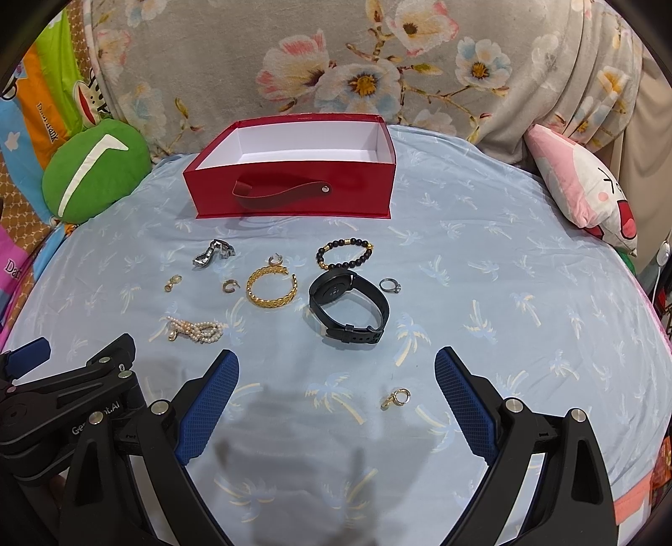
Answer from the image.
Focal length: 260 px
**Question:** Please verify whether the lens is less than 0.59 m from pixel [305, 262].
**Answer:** yes

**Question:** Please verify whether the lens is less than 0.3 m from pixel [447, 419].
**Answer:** yes

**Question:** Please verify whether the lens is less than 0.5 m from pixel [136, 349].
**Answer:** yes

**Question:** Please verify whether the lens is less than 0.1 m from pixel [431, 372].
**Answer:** no

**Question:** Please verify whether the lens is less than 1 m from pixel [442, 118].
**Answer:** yes

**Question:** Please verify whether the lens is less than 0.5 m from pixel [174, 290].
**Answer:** yes

